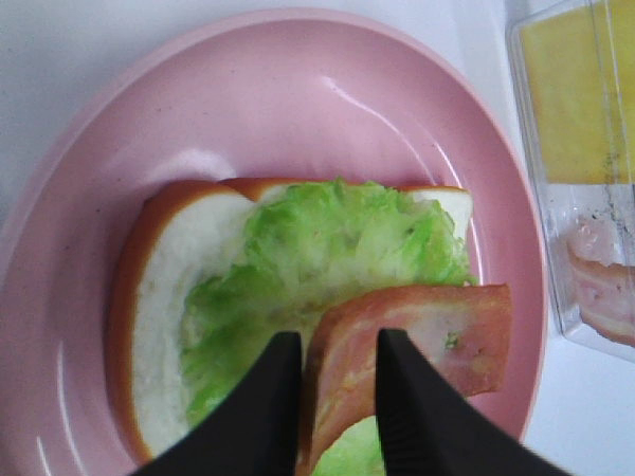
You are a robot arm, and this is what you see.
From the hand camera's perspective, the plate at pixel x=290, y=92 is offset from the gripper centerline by 0.054 metres up.
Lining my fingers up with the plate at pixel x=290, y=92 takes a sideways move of 0.014 metres to the left.
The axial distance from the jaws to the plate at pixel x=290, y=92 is 0.079 metres.
